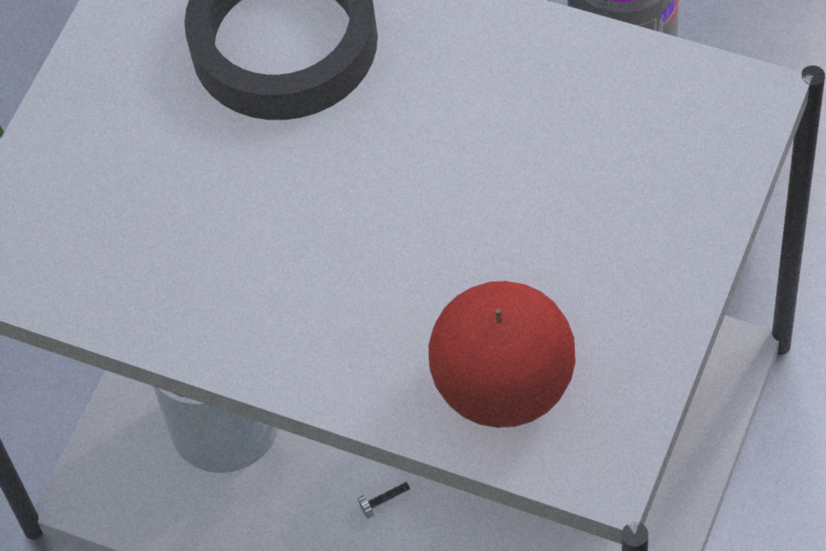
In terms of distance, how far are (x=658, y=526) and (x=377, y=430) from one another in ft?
1.07

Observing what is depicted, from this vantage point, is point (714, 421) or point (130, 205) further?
point (714, 421)

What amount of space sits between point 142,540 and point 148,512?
0.02 metres

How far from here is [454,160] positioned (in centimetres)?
128.0

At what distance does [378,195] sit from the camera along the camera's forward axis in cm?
127.3

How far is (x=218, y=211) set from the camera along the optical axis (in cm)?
127.5

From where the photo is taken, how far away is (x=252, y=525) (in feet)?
4.91

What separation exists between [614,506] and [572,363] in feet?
0.23

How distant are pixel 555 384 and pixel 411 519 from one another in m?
0.35

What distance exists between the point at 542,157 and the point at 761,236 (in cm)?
35.4

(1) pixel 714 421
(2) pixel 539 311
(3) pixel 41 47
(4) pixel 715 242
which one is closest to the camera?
(2) pixel 539 311

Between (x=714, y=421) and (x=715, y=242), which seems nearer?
(x=715, y=242)

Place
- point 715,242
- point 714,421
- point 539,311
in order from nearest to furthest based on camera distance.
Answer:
1. point 539,311
2. point 715,242
3. point 714,421

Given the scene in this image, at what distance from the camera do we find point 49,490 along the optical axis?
151.8cm

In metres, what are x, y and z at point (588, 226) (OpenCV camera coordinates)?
(0.090, -0.025, 1.254)

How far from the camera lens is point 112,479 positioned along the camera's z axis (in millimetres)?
1518

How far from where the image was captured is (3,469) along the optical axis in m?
1.44

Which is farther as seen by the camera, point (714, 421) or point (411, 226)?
point (714, 421)

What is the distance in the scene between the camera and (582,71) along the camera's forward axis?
4.272 feet

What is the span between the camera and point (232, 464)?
1.51 metres

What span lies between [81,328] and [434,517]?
1.074 ft

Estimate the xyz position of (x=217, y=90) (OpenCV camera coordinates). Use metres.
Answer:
(-0.104, -0.098, 1.299)

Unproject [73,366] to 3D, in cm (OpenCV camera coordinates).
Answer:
(-21.9, 5.9, 158.0)
